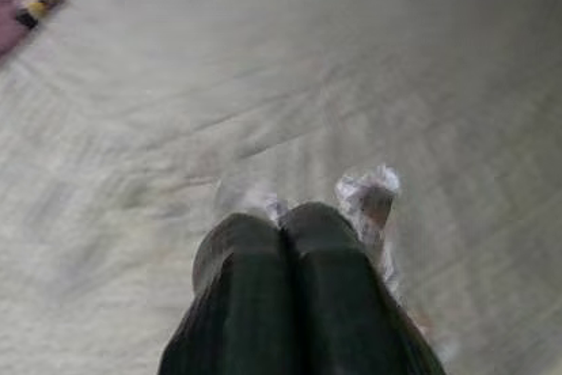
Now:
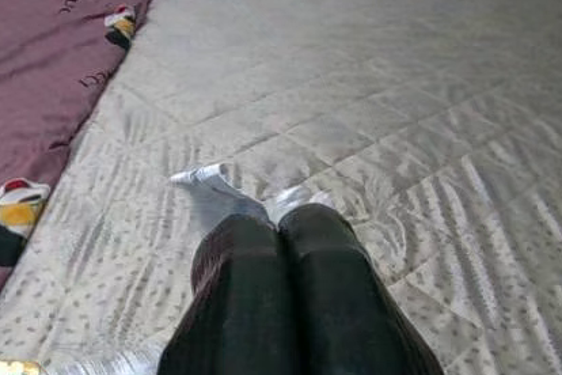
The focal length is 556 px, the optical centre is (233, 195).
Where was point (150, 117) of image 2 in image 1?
[35, 89]
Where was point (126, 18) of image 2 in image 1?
[39, 0]
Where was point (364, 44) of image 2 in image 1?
[265, 27]
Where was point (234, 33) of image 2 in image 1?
[143, 16]
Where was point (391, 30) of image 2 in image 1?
[297, 15]
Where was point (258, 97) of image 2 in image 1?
[144, 73]
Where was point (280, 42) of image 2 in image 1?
[184, 25]
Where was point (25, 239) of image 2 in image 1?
out of view
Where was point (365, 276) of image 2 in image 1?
on the gripper
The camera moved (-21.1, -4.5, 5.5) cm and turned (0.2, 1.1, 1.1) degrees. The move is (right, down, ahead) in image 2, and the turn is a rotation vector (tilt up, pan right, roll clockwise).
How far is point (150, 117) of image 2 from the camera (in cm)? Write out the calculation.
Same point in image 1: (35, 89)
Lens distortion: small
Corrected for the turn = (35, 89) rotated by (-0.2, -1.1, -1.1) degrees = (21, 94)
Parallax in x = 21 - 150 = -129 px
Pixels from centre = 21 - 233 = -212 px
Depth = (focal length * move right - pixels from centre * move ahead) / parallax = (556 * (-21.1) - (-212) * 5.5) / (-129) = (-11731.6 - (-1166)) / (-129) = -10565.6 / (-129) = 81.9 cm
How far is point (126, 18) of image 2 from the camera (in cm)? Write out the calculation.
Same point in image 1: (39, 0)
Lens distortion: small
Corrected for the turn = (39, 0) rotated by (-0.2, -1.1, -1.1) degrees = (23, 5)
Parallax in x = 23 - 126 = -103 px
Pixels from centre = 23 - 233 = -210 px
Depth = (focal length * move right - pixels from centre * move ahead) / parallax = (556 * (-21.1) - (-210) * 5.5) / (-103) = (-11731.6 - (-1155)) / (-103) = -10576.6 / (-103) = 102.7 cm
